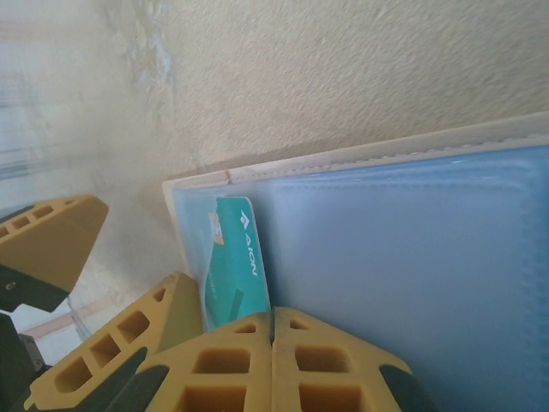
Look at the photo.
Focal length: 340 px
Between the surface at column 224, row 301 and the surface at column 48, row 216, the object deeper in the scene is the surface at column 48, row 216.
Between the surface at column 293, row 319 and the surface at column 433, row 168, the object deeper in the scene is the surface at column 293, row 319.
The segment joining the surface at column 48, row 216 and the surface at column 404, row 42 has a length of 20.0cm.
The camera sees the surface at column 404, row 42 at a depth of 6.3cm.
